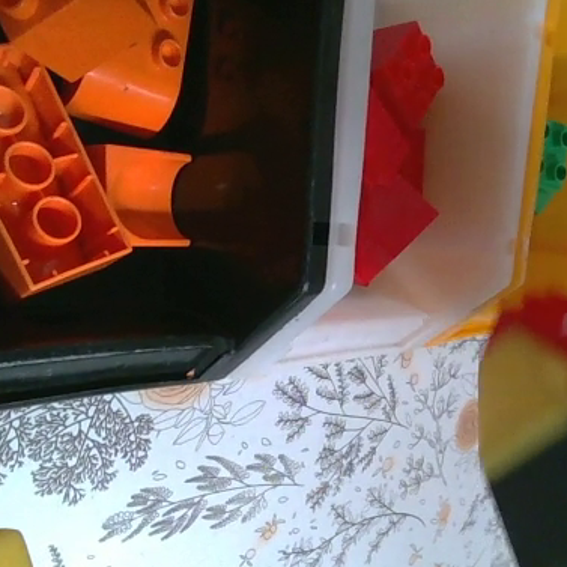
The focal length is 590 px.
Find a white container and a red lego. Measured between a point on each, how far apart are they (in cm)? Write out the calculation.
White container: at (482, 21), depth ≈ 25.1 cm
Red lego: at (405, 74), depth ≈ 24.3 cm
Gap in the image plane ≈ 4.4 cm
Depth gap = 25.1 - 24.3 = 0.8 cm
Distance = √(gap in the image plane² + depth gap²) = √(4.4² + 0.8²) = 4.5 cm
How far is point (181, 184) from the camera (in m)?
0.210
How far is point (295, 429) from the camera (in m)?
0.297
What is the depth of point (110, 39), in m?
0.166
